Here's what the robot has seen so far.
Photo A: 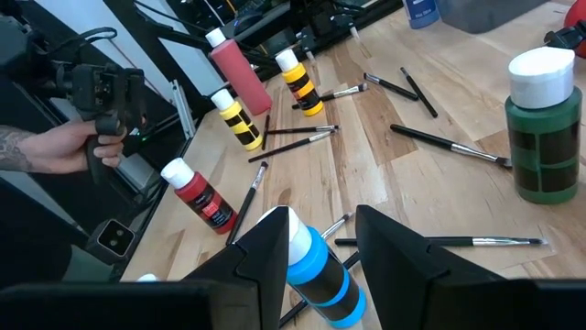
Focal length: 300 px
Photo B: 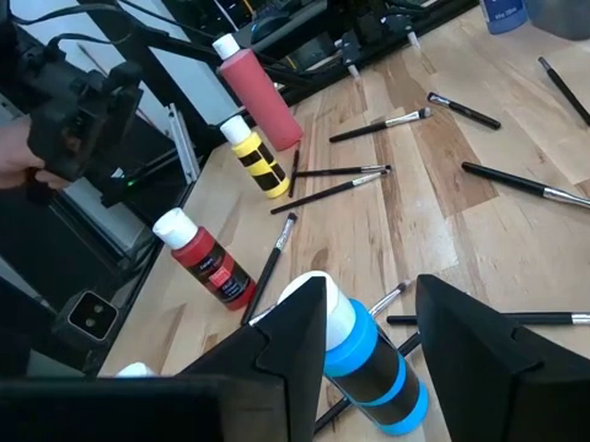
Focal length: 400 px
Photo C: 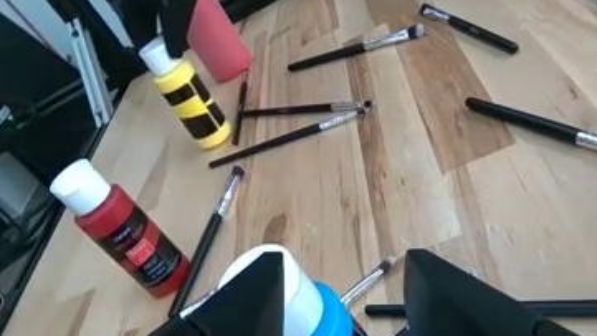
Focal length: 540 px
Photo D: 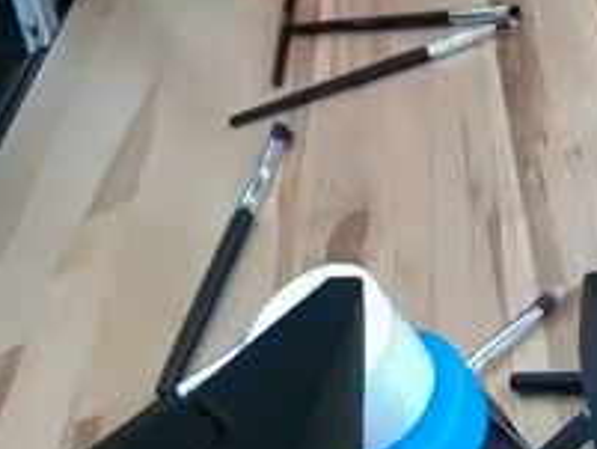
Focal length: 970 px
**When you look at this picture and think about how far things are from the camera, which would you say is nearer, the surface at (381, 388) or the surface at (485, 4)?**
The surface at (381, 388)

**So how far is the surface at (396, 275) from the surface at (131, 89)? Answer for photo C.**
0.575 meters

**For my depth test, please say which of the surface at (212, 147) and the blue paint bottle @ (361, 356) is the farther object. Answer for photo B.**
The surface at (212, 147)

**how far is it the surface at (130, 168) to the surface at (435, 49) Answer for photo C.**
0.319 meters

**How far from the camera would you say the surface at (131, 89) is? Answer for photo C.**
0.745 meters

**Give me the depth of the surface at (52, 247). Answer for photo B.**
2.556 meters

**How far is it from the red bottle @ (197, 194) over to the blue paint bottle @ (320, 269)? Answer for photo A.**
0.194 meters

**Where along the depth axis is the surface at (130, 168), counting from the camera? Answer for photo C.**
0.543 meters

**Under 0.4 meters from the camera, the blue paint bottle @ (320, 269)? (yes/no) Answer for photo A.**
Yes

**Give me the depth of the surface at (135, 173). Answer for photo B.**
0.892 meters

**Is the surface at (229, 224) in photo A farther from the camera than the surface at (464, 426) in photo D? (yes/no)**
Yes

